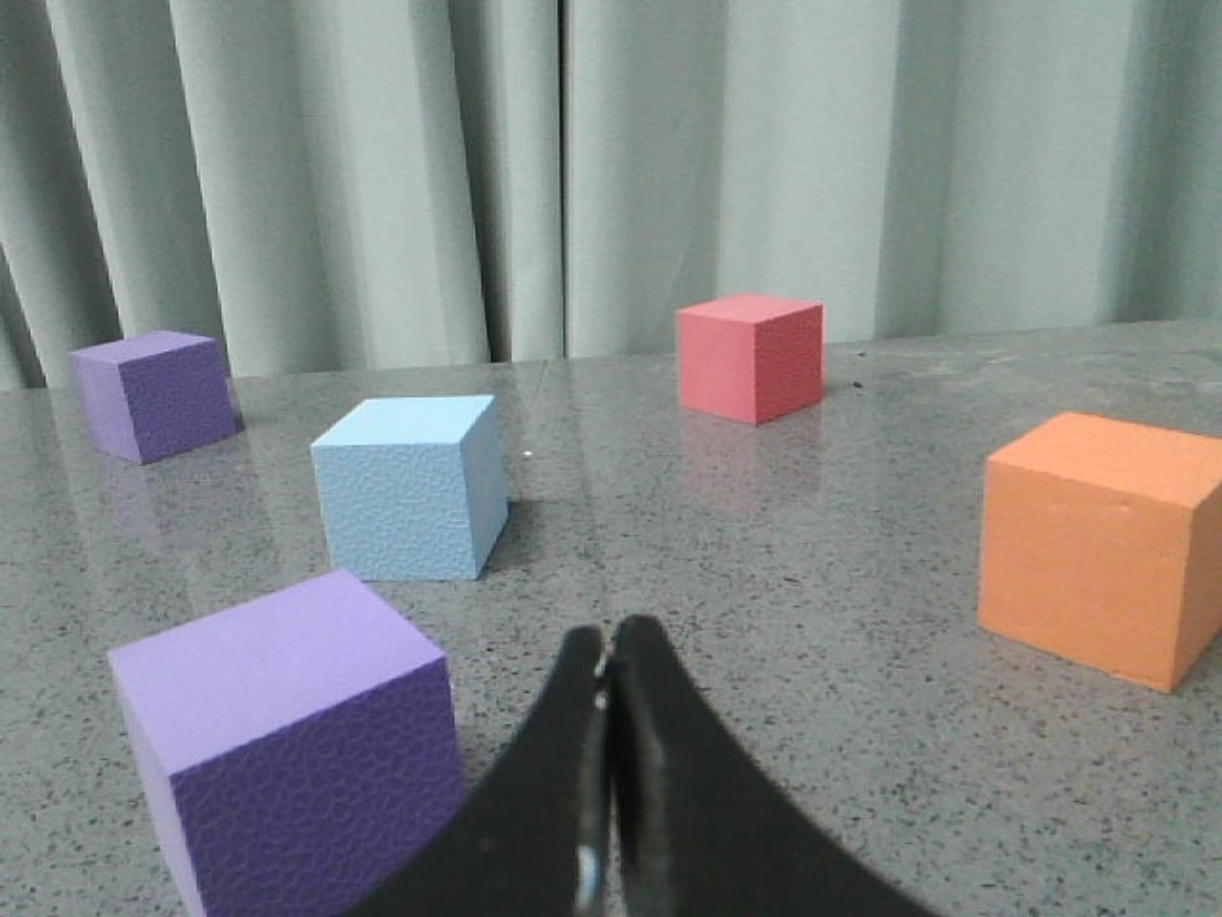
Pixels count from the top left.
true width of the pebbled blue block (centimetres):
8
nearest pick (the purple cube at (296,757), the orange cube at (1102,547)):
purple cube
